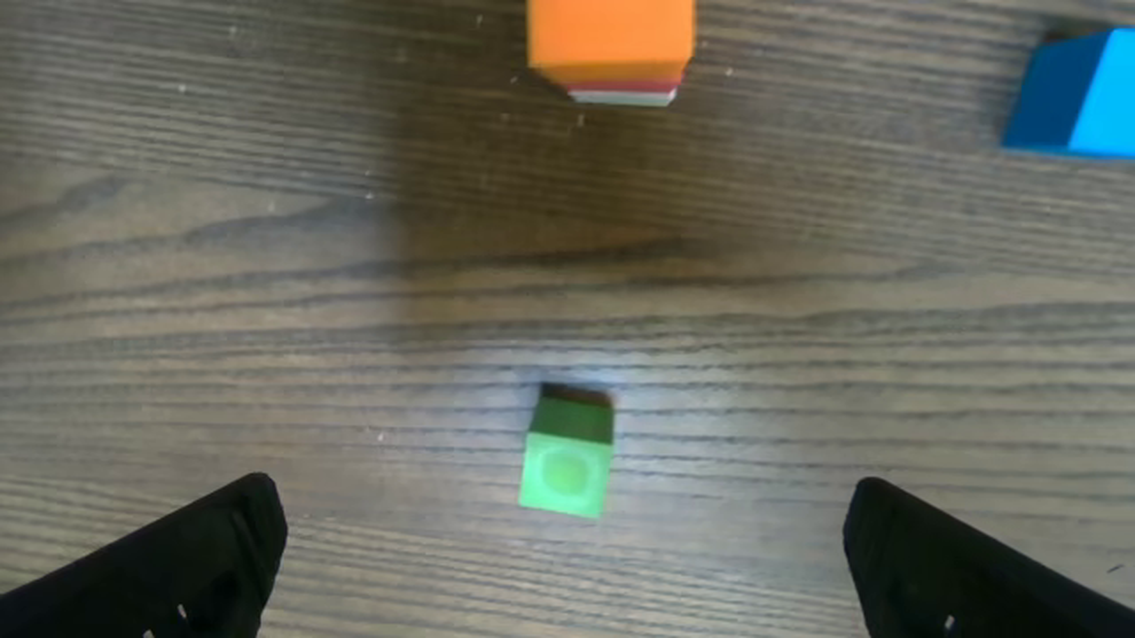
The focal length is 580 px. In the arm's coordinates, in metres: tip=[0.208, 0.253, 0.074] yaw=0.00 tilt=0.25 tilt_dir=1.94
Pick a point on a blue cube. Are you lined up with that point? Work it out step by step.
Blue cube: pixel (1073, 93)
Going straight down, the gripper lands at: (596, 345)
Offset right in the picture ≈ 0.112 m
Offset up in the picture ≈ 0.075 m
Picture right, in the arm's axes = (cos(yaw), sin(yaw)) = (cos(0.00), sin(0.00)) = (1.000, 0.000)
Picture up, in the arm's axes = (-sin(yaw), cos(yaw)) = (0.000, 1.000)
Move = offset right * picture right + offset up * picture up = 0.112 * (1.000, 0.000) + 0.075 * (0.000, 1.000) = (0.112, 0.075) m
Goal = tip + move = (0.208, 0.253) + (0.112, 0.075) = (0.320, 0.328) m
Distance to move = sqrt(0.112^2 + 0.075^2) = 0.135 m
Lined up (within 0.02 m)? 0.135 >= 0.02, so no
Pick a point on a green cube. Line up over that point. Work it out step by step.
Green cube: pixel (568, 459)
Going straight down, the gripper lands at: (596, 345)
Offset right in the picture ≈ -0.006 m
Offset up in the picture ≈ -0.028 m
Picture right, in the arm's axes = (cos(yaw), sin(yaw)) = (cos(0.00), sin(0.00)) = (1.000, 0.000)
Picture up, in the arm's axes = (-sin(yaw), cos(yaw)) = (0.000, 1.000)
Move = offset right * picture right + offset up * picture up = -0.006 * (1.000, 0.000) + (-0.028) * (0.000, 1.000) = (-0.006, -0.028) m
Goal = tip + move = (0.208, 0.253) + (-0.006, -0.028) = (0.202, 0.225) m
Distance to move = sqrt((-0.006)^2 + (-0.028)^2) = 0.029 m
Lined up before the move (within 0.02 m)? 0.029 >= 0.02, so no
